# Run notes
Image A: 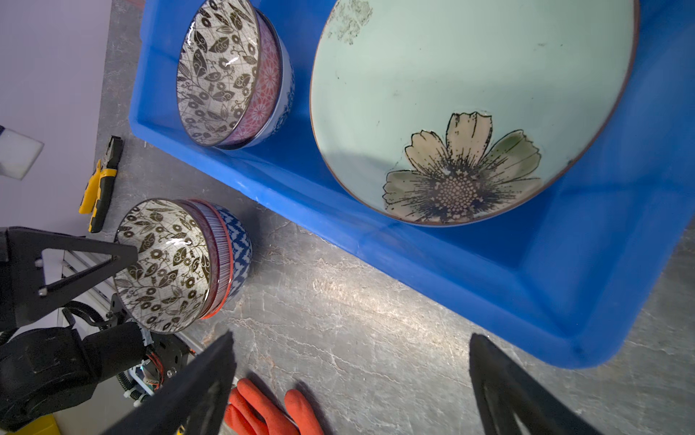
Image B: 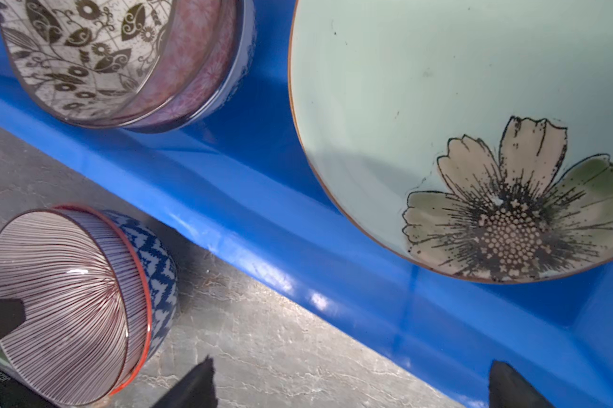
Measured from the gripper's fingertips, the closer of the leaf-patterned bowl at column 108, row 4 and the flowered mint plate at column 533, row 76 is the flowered mint plate.
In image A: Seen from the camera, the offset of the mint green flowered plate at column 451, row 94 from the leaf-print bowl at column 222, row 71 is 8 in to the right, 2 in down and 3 in back.
